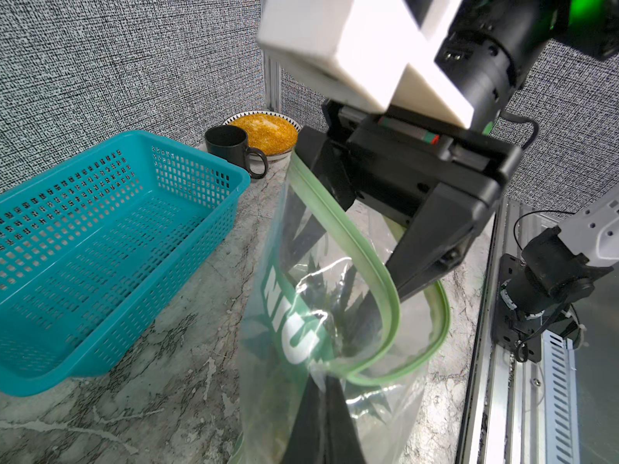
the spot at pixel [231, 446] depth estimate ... 0.29m
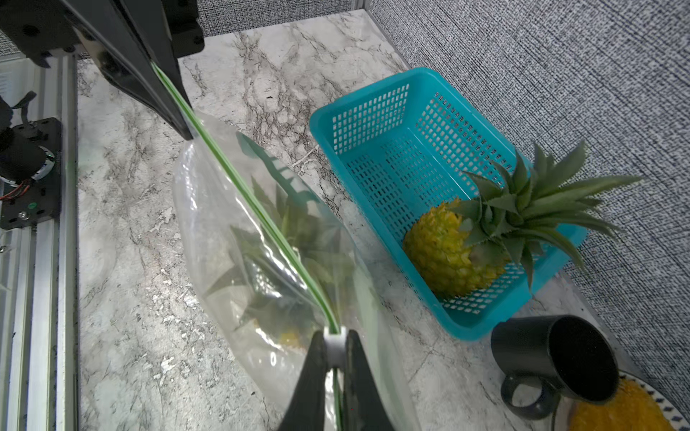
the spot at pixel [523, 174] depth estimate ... 0.22m
